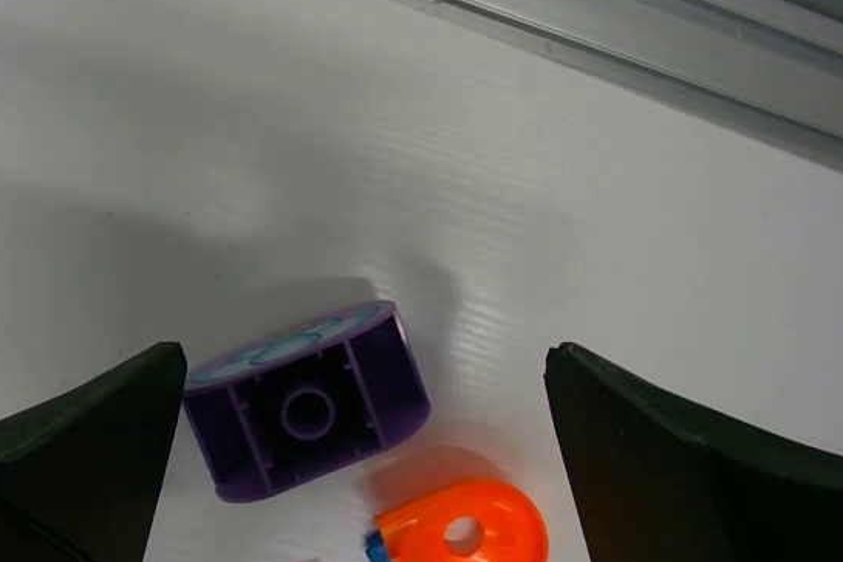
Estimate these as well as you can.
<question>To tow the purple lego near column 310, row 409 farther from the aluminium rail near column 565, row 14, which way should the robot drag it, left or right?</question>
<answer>Left</answer>
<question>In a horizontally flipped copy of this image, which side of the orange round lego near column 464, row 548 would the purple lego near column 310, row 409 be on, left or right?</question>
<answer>Right</answer>
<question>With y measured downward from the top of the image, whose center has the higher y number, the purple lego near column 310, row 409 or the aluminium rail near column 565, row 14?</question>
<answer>The purple lego</answer>
